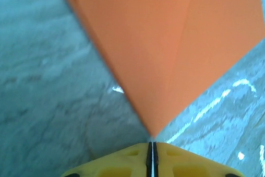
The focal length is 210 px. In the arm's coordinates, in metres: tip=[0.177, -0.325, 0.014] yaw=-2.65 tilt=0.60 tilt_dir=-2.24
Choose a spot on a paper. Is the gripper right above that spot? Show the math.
Paper: at (173, 29)
Spot straight below the gripper: (148, 149)
Error right in the picture ≈ 0.011 m
Error up in the picture ≈ 0.054 m
Picture right, in the arm's axes = (cos(yaw), sin(yaw)) = (cos(-2.65), sin(-2.65)) = (-0.882, -0.472)
Picture up, in the arm's axes = (-sin(yaw), cos(yaw)) = (0.472, -0.882)
Move = error right * picture right + error up * picture up = 0.011 * (-0.882, -0.472) + 0.054 * (0.472, -0.882) = (0.016, -0.053) m
Goal = tip + move = (0.177, -0.325) + (0.016, -0.053) = (0.193, -0.378) m
Distance to move = sqrt(0.016^2 + (-0.053)^2) = 0.055 m
Lined up (within 0.02 m)? 0.055 >= 0.02, so no
